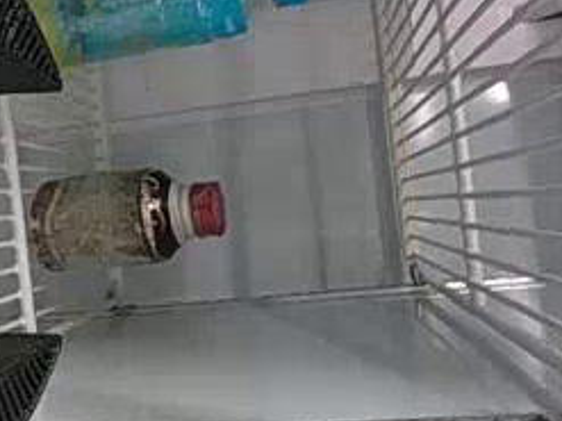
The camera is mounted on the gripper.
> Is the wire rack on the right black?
No, it's white.
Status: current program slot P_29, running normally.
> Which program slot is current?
The current program slot is P_29.
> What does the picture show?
A brown bottle with a red cap lies between white wire racks on a pale surface, with a blue package at the top and black gripper fingers at the left edge.
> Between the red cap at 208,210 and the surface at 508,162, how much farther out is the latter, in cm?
15.4
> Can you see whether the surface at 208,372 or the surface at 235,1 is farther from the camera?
surface at 235,1
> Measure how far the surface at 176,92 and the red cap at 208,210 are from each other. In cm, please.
20.3
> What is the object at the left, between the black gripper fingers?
A bottle.
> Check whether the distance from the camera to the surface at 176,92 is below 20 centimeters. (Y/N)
N
